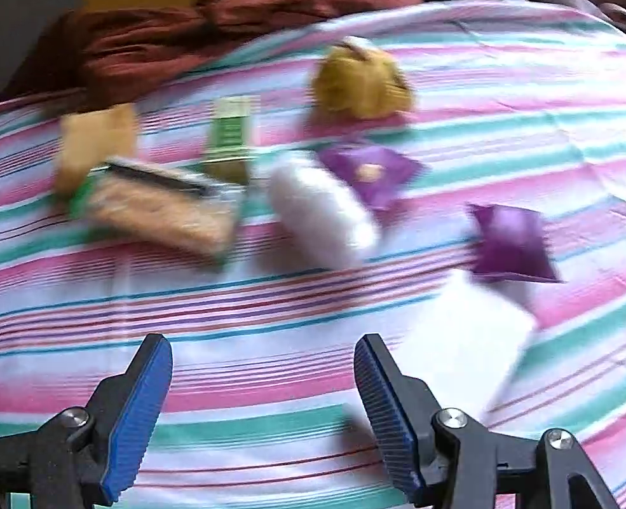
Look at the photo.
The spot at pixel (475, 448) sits three inches from the camera.
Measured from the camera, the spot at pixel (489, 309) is seven inches away.
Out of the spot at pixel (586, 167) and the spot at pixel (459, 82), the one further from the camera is the spot at pixel (459, 82).
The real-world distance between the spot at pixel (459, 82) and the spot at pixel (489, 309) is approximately nine inches.
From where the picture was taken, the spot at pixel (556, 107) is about twelve inches away.
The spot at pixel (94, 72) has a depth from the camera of eleven inches.
